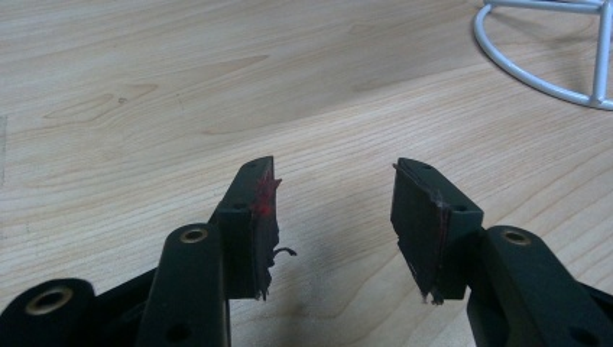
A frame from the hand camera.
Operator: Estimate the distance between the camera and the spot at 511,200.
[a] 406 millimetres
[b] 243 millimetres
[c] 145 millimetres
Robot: c
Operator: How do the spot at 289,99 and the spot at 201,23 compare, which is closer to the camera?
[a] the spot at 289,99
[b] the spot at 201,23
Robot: a
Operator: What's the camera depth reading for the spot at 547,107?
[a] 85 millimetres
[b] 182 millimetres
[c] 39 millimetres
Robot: b
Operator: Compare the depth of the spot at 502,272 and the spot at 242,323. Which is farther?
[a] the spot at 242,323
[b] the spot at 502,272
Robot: a
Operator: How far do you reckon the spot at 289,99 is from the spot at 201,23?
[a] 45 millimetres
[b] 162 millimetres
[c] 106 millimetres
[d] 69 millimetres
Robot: c
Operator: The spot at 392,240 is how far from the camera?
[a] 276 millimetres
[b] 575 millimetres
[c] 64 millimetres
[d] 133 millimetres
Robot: d
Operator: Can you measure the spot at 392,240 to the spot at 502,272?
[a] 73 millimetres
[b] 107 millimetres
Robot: a
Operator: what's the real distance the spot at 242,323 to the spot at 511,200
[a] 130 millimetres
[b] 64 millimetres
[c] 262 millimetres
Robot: a
